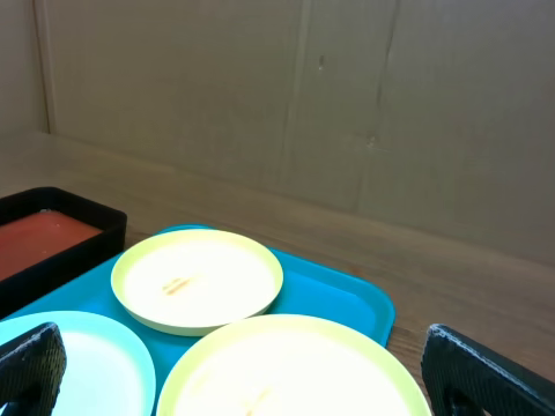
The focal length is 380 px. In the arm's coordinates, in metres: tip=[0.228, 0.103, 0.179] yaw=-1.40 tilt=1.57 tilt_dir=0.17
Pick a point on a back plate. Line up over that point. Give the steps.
Back plate: at (197, 277)
Spot straight below the gripper: below the image
Gap right in the image ~ -0.041 m
Gap up in the image ~ 0.280 m
Image right, in the arm's axes = (cos(yaw), sin(yaw)) = (cos(-1.40), sin(-1.40)) = (0.170, -0.985)
Image up, in the arm's axes = (-sin(yaw), cos(yaw)) = (0.985, 0.170)
Move = gap right * image right + gap up * image up = -0.041 * (0.170, -0.985) + 0.280 * (0.985, 0.170) = (0.269, 0.088) m
New position = tip + move = (0.228, 0.103) + (0.269, 0.088) = (0.497, 0.191) m
Distance to move = sqrt(0.269**2 + 0.088**2) = 0.283 m
Already lined up (within 0.02 m)? 0.283 >= 0.02, so no
